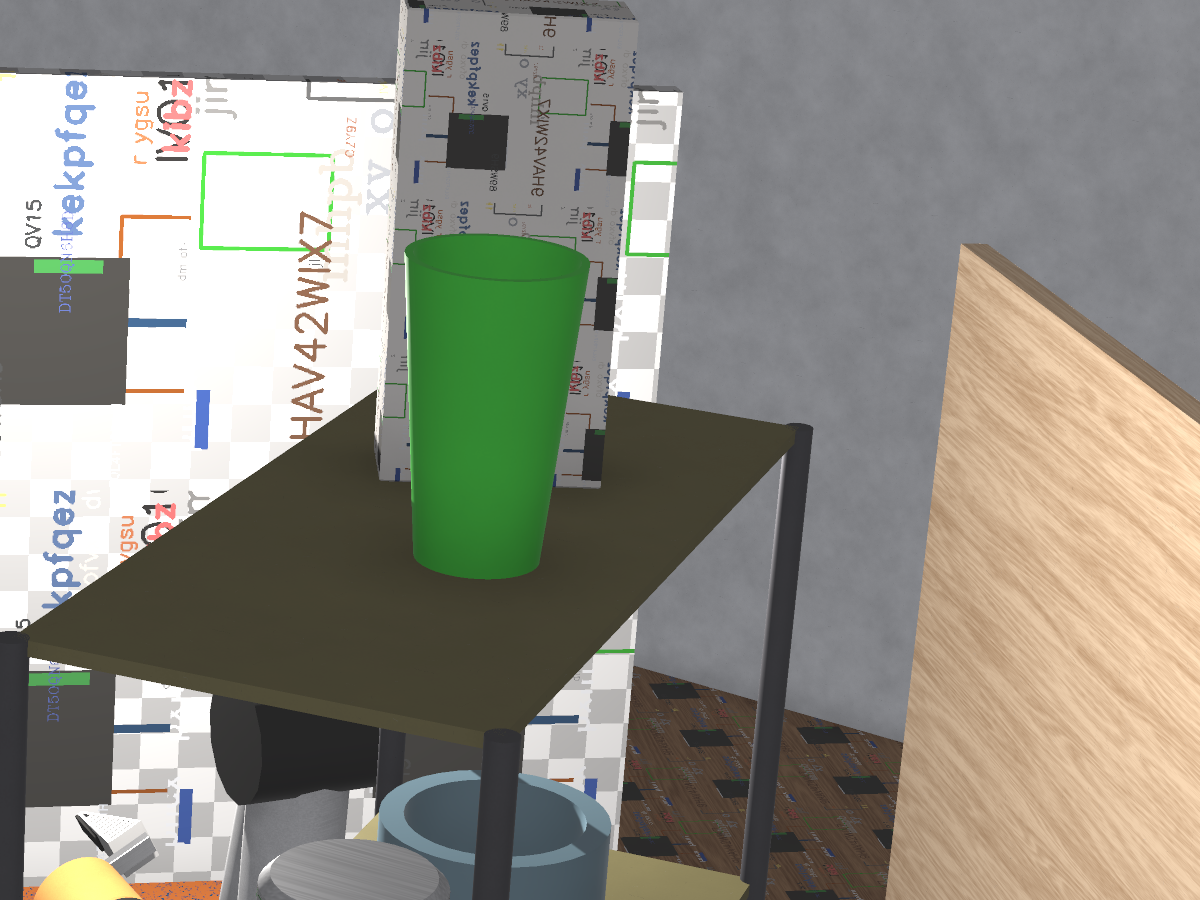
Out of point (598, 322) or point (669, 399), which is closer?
point (598, 322)

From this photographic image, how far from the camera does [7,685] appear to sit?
107.0 cm

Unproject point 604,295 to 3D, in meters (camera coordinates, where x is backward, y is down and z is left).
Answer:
(-1.240, -0.059, -0.002)

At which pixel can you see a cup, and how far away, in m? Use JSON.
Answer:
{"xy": [487, 395], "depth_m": 1.131}

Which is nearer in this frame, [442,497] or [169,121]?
[442,497]

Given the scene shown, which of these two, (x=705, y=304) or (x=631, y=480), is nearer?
(x=631, y=480)

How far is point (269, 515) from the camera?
1.21 m

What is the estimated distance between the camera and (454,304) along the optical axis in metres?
1.12

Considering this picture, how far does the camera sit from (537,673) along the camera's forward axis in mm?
1077

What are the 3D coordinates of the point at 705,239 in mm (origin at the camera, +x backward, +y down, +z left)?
(-4651, -300, -150)

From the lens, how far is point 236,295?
86.94 inches

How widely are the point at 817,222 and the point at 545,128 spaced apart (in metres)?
3.36

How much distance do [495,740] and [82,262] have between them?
1.22m

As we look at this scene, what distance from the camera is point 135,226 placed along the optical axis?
2177mm

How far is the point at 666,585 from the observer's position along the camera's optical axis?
481.8 cm

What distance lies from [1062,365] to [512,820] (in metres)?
1.19

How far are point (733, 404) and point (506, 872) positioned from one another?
366.7 cm

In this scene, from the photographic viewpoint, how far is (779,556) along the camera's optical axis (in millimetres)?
1375
